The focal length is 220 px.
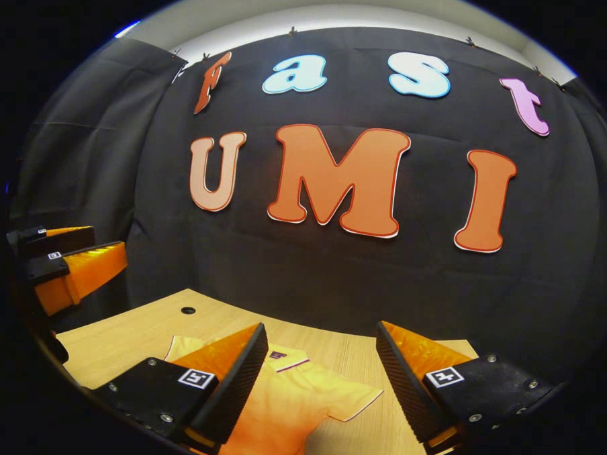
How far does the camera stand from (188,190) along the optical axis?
2.362 ft

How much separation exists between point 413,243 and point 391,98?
44.6cm

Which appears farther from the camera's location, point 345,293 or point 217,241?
point 217,241

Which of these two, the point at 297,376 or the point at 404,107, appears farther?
the point at 404,107

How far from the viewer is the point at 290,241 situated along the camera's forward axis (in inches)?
23.38

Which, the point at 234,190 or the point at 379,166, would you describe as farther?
the point at 234,190

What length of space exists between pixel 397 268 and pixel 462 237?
197 millimetres

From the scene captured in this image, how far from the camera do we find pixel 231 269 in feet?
2.251

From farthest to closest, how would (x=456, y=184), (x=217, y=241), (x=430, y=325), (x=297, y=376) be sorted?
(x=217, y=241) → (x=430, y=325) → (x=456, y=184) → (x=297, y=376)

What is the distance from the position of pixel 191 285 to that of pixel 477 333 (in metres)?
1.102

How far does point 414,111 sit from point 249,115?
489mm

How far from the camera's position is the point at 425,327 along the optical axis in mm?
511

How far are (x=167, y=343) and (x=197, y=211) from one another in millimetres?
504

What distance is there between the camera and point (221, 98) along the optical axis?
0.615 m

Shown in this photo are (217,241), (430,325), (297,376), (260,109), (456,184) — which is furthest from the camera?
(217,241)

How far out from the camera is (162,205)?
27.96 inches

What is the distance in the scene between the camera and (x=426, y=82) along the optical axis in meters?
0.400

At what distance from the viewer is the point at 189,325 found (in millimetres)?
510

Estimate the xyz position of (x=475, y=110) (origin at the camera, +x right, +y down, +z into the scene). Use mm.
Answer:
(470, -381, 364)

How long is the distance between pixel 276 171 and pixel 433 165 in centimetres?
41.6

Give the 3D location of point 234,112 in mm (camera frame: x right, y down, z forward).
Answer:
(-240, -438, 602)

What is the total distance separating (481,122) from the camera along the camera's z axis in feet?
1.199

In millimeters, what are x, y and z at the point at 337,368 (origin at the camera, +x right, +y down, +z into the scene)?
(75, 386, 412)
